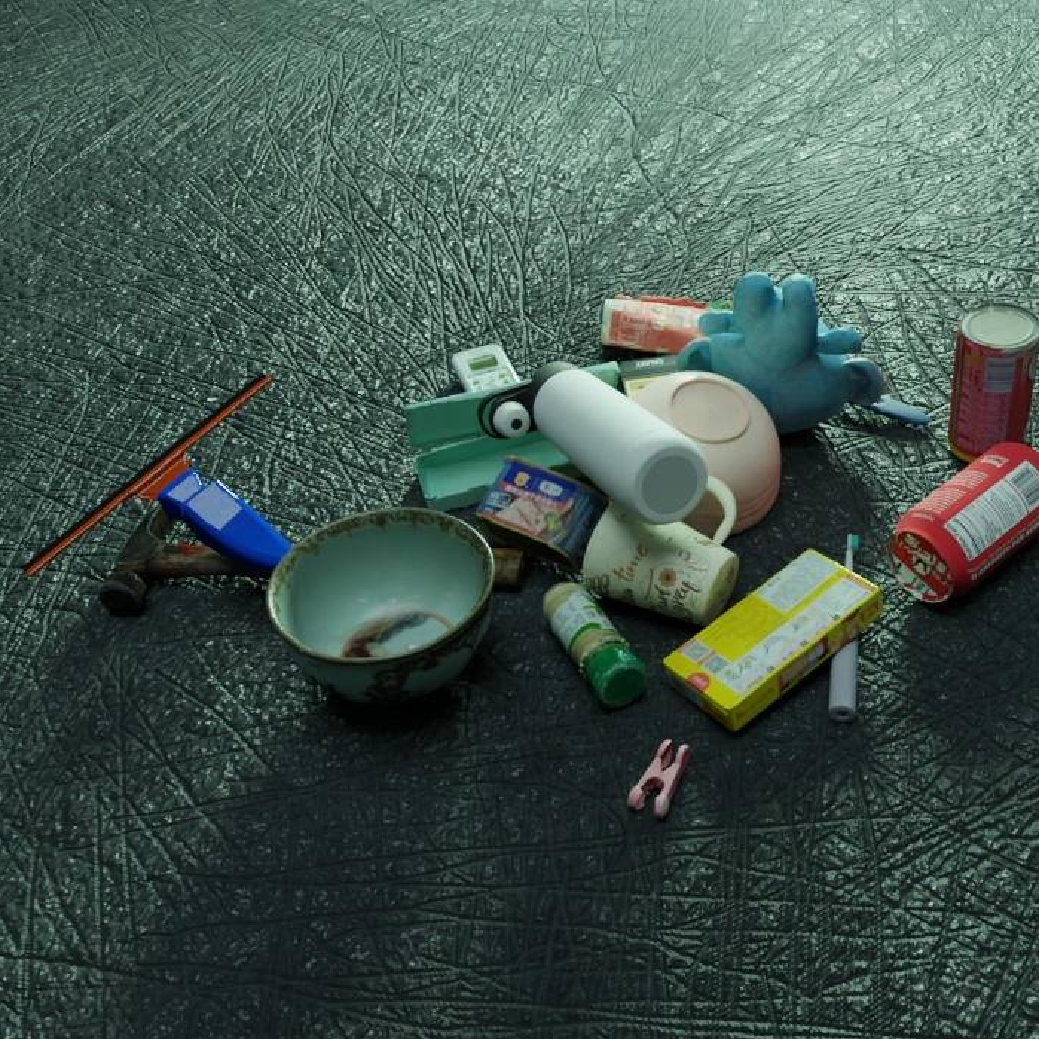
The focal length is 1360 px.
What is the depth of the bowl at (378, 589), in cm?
98.2
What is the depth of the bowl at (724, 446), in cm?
111.1
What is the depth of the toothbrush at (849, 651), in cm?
101.4
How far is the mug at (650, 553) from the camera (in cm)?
103.7
